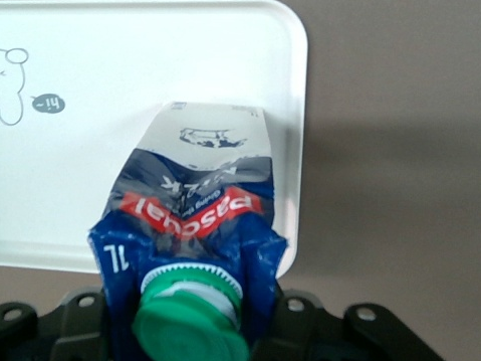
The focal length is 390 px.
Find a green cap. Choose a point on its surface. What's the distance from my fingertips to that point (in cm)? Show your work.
Where the fingertips would meet: pixel (197, 271), depth ≈ 16.4 cm
Green cap: pixel (186, 324), depth ≈ 11.5 cm
Ahead = object depth - fingertip depth = 11.5 - 16.4 = -4.9 cm
Right of the fingertips ≈ 0.0 cm
Down from the fingertips ≈ -0.2 cm
Distance = √(ahead² + right² + down²) = √((-4.9)² + 0.0² + (-0.2)²) = 4.9 cm
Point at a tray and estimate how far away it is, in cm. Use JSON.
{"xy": [76, 73], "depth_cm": 30.7}
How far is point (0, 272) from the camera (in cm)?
35.2
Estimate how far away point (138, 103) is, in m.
0.304
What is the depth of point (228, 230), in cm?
13.2
